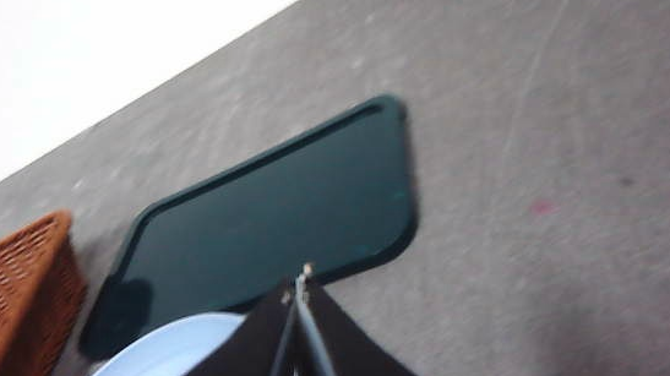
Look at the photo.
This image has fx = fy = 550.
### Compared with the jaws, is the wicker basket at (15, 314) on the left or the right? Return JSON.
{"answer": "left"}

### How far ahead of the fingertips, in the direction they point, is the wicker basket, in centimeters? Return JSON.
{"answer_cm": 21}

